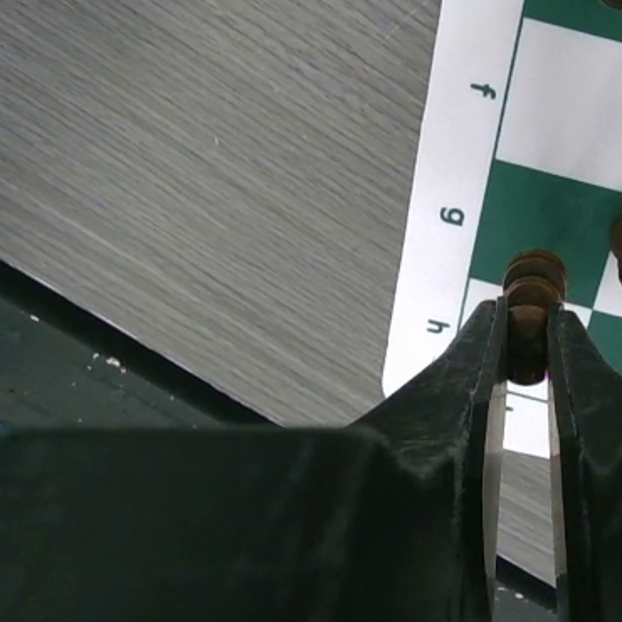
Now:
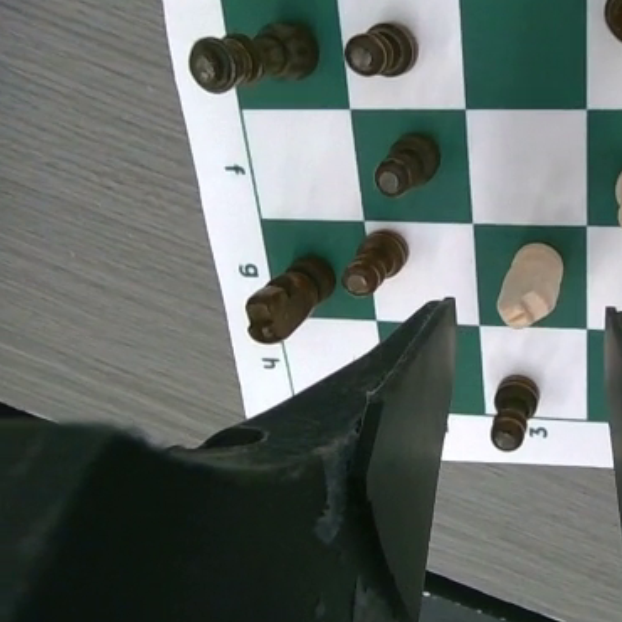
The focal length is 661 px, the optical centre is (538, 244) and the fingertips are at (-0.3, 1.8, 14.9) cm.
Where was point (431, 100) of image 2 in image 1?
out of view
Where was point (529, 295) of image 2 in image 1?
out of view
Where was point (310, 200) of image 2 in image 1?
[566, 152]
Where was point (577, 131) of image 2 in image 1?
out of view
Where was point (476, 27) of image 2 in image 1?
out of view
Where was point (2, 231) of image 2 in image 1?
[127, 89]
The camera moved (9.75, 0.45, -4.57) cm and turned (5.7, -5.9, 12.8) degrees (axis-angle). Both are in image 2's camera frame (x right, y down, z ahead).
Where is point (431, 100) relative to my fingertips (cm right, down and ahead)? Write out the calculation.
Same point in image 1: out of view, so can't triangulate
Depth by eye ≈ 20.1 cm
Right of the camera = (x - centre x) × depth / focal length = (431 - 538) × 20.1 / 661 = -3.3 cm
Down from the camera = (y - centre y) × depth / focal length = (100 - 244) × 20.1 / 661 = -4.4 cm
From the fingertips = (right, down, depth) - fingertips = (-3.3, -4.4, 20.1) - (-0.3, 1.8, 14.9) = (-3.0, -6.2, 5.2) cm
Between the fingers? no
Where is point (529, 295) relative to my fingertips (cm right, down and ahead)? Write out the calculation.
Same point in image 1: out of view, so can't triangulate
Depth by eye ≈ 18.2 cm
Right of the camera = (x - centre x) × depth / focal length = (529 - 538) × 18.2 / 661 = -0.2 cm
Down from the camera = (y - centre y) × depth / focal length = (295 - 244) × 18.2 / 661 = 1.4 cm
From the fingertips = (right, down, depth) - fingertips = (-0.2, 1.4, 18.2) - (-0.3, 1.8, 14.9) = (0.1, -0.4, 3.3) cm
Between the fingers? no
